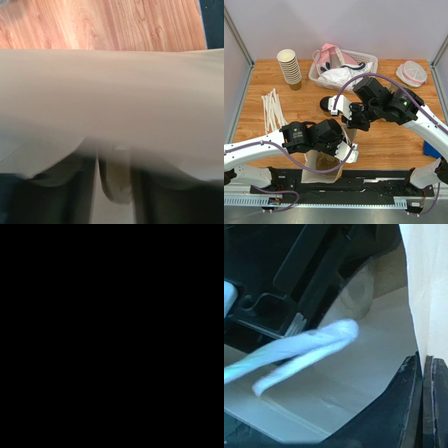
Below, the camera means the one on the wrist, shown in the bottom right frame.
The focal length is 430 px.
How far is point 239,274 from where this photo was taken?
13.3cm

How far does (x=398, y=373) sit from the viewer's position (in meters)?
0.123

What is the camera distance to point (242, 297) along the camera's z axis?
135 millimetres

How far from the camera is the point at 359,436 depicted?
8.2 centimetres

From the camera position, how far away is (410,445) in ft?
0.256

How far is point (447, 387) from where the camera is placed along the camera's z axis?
0.351ft

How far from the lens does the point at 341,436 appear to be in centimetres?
8.6

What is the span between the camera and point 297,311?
142 millimetres

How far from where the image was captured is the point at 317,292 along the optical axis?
14.9 centimetres
